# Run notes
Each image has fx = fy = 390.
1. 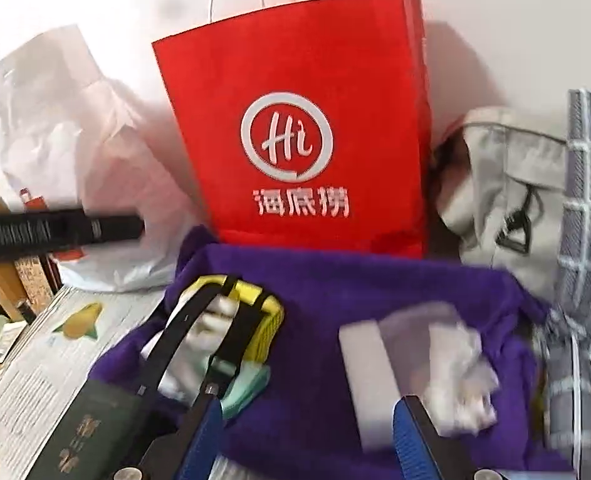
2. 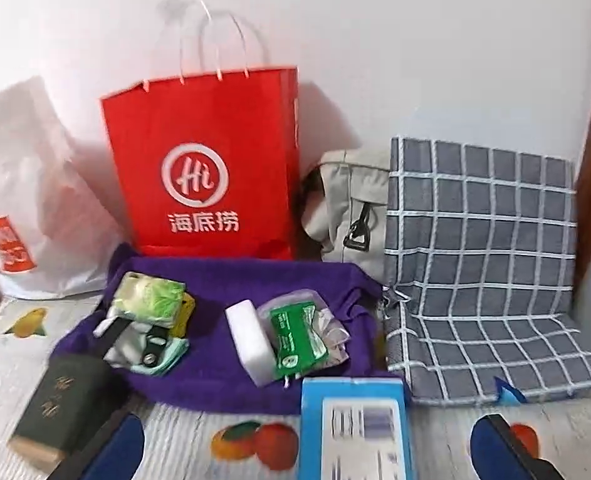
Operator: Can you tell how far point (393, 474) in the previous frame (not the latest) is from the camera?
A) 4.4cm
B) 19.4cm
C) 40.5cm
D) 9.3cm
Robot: B
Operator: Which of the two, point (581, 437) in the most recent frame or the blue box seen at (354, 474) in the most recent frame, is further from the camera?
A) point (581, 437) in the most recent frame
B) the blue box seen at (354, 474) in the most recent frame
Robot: A
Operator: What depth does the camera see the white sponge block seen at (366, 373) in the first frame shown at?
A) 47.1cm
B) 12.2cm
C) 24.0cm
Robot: C
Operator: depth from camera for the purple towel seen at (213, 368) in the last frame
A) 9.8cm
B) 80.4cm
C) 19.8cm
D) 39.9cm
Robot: D
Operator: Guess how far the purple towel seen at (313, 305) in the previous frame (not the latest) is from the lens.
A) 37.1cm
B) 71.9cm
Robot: A
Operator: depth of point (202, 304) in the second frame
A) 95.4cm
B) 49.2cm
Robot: B
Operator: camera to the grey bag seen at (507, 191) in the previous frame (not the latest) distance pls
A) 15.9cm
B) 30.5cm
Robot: B
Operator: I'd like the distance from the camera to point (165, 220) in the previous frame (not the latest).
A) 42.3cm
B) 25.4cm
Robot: A
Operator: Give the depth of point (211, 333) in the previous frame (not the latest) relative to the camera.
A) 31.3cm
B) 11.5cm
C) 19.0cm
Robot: A
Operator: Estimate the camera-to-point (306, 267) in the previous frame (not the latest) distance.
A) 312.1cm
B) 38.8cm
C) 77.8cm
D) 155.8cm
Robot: B
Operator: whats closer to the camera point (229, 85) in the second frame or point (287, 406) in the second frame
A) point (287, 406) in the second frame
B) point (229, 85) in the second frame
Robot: A
